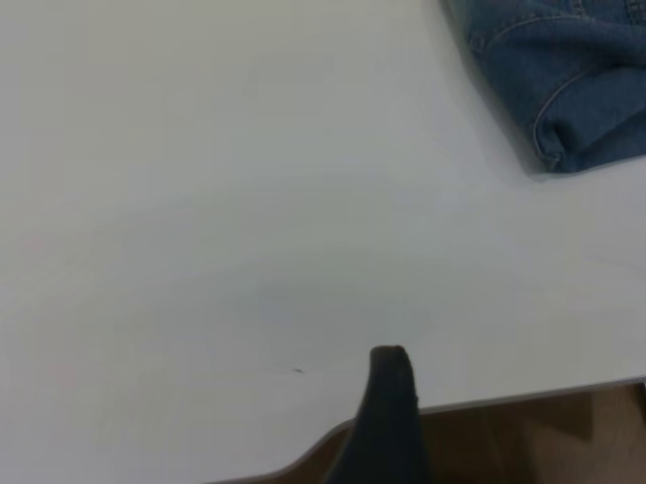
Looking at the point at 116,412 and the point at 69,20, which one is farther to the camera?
the point at 69,20

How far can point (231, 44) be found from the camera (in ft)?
1.804

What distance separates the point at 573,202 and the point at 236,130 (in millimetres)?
274

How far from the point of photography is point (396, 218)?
1.568 feet

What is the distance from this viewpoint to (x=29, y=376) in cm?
40.9

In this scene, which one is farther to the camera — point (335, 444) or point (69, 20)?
point (69, 20)

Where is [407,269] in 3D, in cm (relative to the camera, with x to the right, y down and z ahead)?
(5.7, 1.5, 45.6)

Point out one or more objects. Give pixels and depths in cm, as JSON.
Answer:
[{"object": "pants", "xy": [565, 71], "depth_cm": 47.9}]

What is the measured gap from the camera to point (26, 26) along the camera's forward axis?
573 millimetres

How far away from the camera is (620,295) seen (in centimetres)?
44.6

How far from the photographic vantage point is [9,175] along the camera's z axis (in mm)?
493

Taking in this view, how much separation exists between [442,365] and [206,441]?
162mm

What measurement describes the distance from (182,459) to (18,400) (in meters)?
0.114

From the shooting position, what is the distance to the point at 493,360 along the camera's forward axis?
16.56 inches

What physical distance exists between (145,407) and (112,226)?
0.483 feet

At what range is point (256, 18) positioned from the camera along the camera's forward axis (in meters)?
0.557

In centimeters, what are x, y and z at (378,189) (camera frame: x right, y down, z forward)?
(3.8, -4.8, 48.6)
